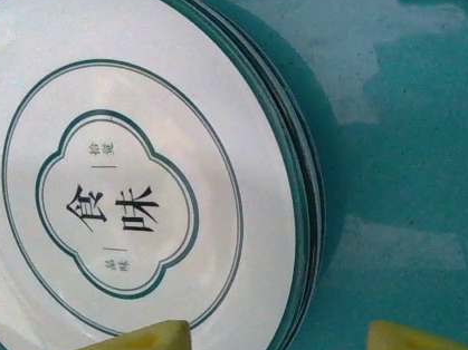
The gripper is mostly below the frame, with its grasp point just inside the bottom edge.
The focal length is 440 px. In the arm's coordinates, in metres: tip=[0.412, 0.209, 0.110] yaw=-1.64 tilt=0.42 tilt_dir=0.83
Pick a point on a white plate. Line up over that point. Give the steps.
White plate: pixel (114, 178)
Where the gripper would land: (352, 227)
Error right in the image: about -0.091 m
Error up in the image: about 0.019 m
Image right, in the arm's axes = (cos(yaw), sin(yaw)) = (cos(-1.64), sin(-1.64)) = (-0.069, -0.998)
Image up, in the arm's axes = (-sin(yaw), cos(yaw)) = (0.998, -0.069)
Move = error right * image right + error up * image up = -0.091 * (-0.069, -0.998) + 0.019 * (0.998, -0.069) = (0.025, 0.090) m
New position = tip + move = (0.412, 0.209) + (0.025, 0.090) = (0.437, 0.299) m
Distance to move = sqrt(0.025^2 + 0.090^2) = 0.093 m
Already lined up (within 0.02 m)? 0.093 >= 0.02, so no
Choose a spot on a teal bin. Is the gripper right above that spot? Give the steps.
Teal bin: pixel (451, 50)
Where the gripper would land: (352, 227)
Error right in the image: about 0.032 m
Error up in the image: about 0.066 m
Image right, in the arm's axes = (cos(yaw), sin(yaw)) = (cos(-1.64), sin(-1.64)) = (-0.069, -0.998)
Image up, in the arm's axes = (-sin(yaw), cos(yaw)) = (0.998, -0.069)
Move = error right * image right + error up * image up = 0.032 * (-0.069, -0.998) + 0.066 * (0.998, -0.069) = (0.064, -0.036) m
New position = tip + move = (0.412, 0.209) + (0.064, -0.036) = (0.476, 0.173) m
Distance to move = sqrt(0.064^2 + (-0.036)^2) = 0.073 m
Lined up (within 0.02 m)? 0.073 >= 0.02, so no
